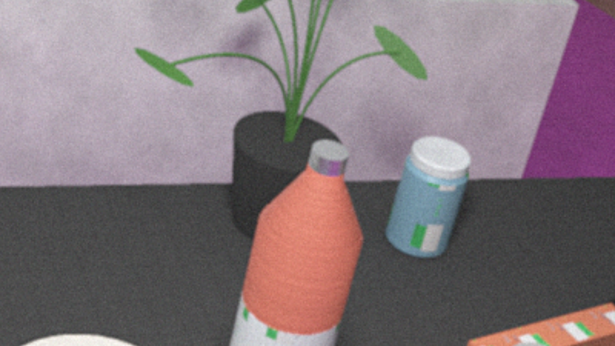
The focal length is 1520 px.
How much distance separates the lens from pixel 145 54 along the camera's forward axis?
140.5cm

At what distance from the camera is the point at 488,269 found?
1692mm

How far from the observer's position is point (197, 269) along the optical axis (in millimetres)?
1582

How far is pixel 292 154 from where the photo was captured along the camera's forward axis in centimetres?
160.2

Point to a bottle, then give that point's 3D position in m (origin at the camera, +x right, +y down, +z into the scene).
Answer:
(289, 316), at (-0.015, 0.118, 1.260)

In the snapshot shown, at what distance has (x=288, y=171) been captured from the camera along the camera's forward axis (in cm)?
157.4

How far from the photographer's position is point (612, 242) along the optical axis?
1.795 metres

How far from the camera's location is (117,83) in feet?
6.209

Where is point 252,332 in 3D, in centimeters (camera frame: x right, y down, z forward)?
(-4.6, 13.5, 128.5)

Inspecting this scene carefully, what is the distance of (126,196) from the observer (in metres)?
1.669
